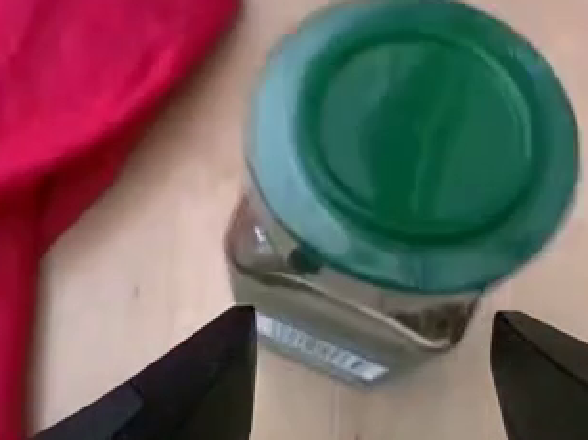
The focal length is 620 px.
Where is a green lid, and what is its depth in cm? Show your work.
Position in the image: (412, 110)
Edges: (248, 143), (575, 143)
Apparent span = 575 - 248 = 327 px
Actual span ≈ 4.3 cm
Distance from the camera = focal length * actual span / apparent span = 620 * 4.3 / 327 = 8.2 cm
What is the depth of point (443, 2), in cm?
8.9
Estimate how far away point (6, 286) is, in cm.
16.6
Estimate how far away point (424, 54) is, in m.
0.09
